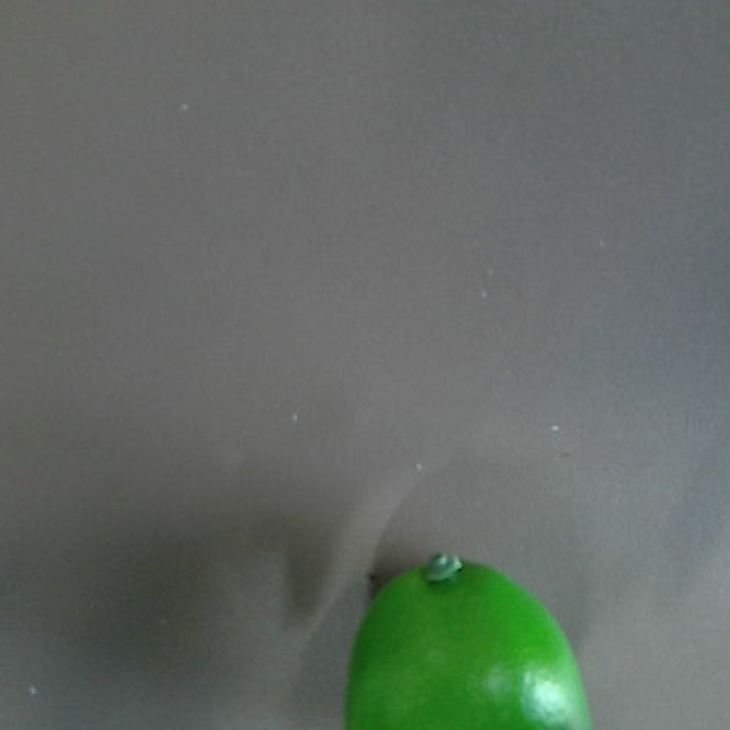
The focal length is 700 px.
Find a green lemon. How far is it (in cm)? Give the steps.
Location: (460, 650)
Endpoints: (356, 642), (566, 642)
Span in the image = 566 − 356 = 210 px
True span ≈ 4.5 cm
Depth = focal length × true span ÷ span in the image = 700 × 4.5 ÷ 210 = 15.0 cm
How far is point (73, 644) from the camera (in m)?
0.175
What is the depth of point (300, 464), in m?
0.167
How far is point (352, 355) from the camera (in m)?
0.162
